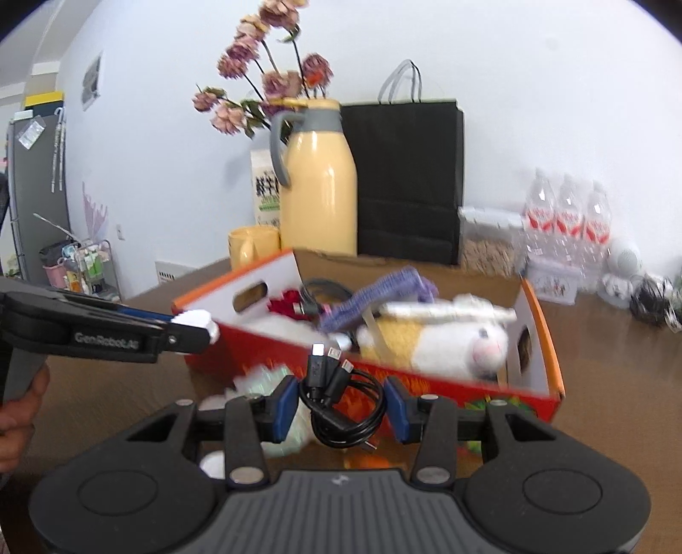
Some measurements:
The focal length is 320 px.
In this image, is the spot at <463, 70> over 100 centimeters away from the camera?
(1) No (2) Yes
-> (1) No
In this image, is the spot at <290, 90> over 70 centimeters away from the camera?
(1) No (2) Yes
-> (1) No
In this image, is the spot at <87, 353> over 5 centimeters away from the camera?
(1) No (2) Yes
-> (2) Yes
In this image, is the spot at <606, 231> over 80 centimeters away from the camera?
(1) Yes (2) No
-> (2) No
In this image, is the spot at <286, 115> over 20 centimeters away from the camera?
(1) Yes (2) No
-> (1) Yes
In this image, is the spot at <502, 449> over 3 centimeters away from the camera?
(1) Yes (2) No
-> (1) Yes
